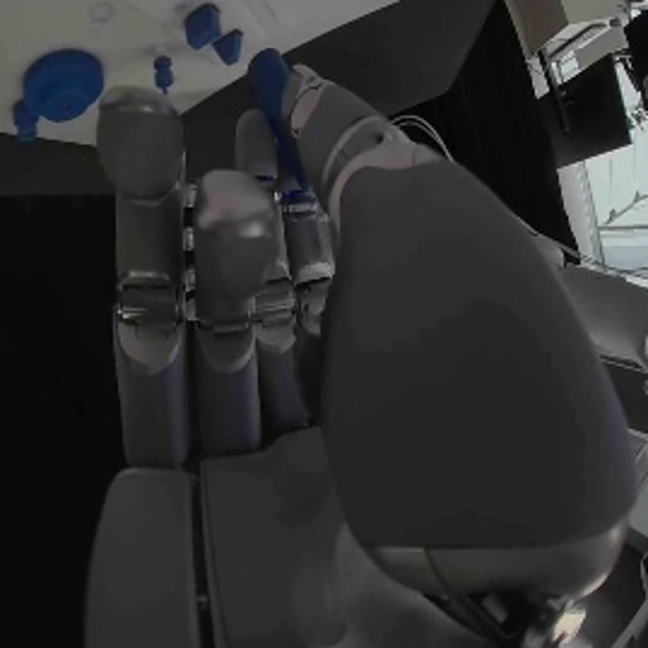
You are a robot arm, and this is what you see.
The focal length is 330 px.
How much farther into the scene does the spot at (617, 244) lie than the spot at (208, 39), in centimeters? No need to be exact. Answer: about 260 centimeters
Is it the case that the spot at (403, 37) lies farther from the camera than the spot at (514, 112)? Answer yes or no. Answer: no
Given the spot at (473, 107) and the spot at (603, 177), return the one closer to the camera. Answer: the spot at (473, 107)
